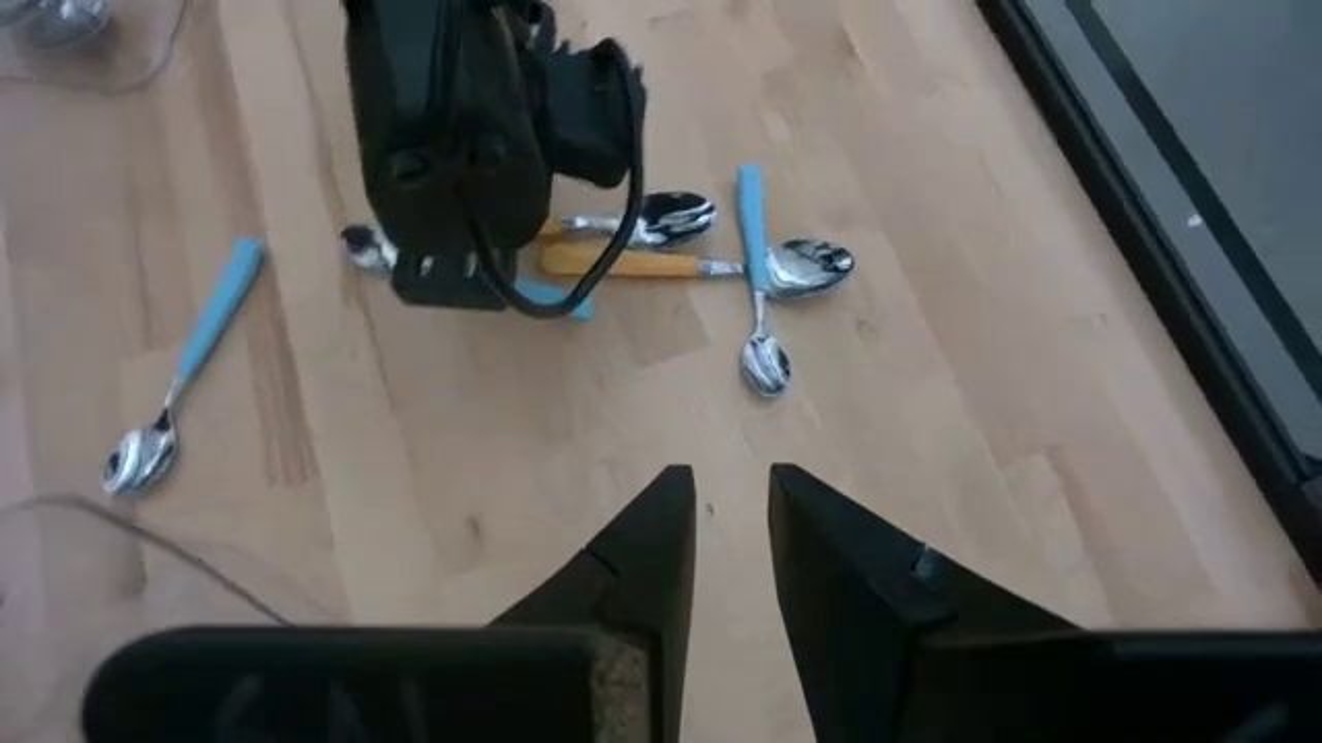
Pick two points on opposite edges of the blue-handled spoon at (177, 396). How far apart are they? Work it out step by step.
Real size ≈ 15.3 cm
Edges: (121, 493), (263, 251)
Size in the image = √((263 - 121)² + (493 - 251)²) = 281 px
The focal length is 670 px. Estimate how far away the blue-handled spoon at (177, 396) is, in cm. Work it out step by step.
Distance = focal length × real size / size in the image = 670 × 15.3 / 281 = 36.5 cm
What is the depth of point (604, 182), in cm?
32.7
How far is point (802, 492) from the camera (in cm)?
9.3
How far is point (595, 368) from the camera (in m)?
0.399
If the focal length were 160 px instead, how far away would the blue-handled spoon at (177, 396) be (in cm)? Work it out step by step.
Distance = focal length × real size / size in the image = 160 × 15.3 / 281 = 8.7 cm
